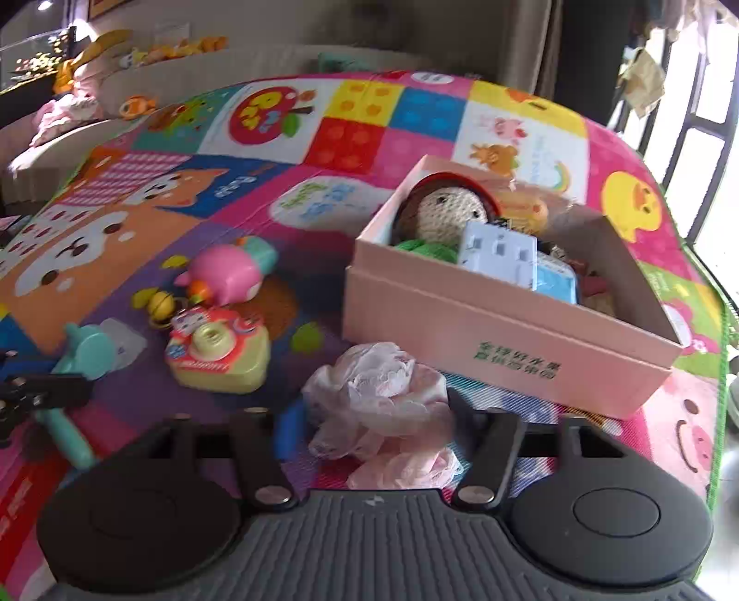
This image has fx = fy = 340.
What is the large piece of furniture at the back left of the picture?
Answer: A couch
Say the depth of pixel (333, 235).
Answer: 297 millimeters
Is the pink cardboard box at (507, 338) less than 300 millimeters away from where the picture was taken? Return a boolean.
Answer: true
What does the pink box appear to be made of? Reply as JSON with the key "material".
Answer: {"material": "cardboard"}
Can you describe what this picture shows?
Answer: A black gripper holds a crumpled, pale pink, lacy piece of fabric over a colorful cartoon-patterned mat, with a pink box of small items and several toys nearby and a couch in the background.
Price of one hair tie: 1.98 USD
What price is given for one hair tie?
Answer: 1.98 USD
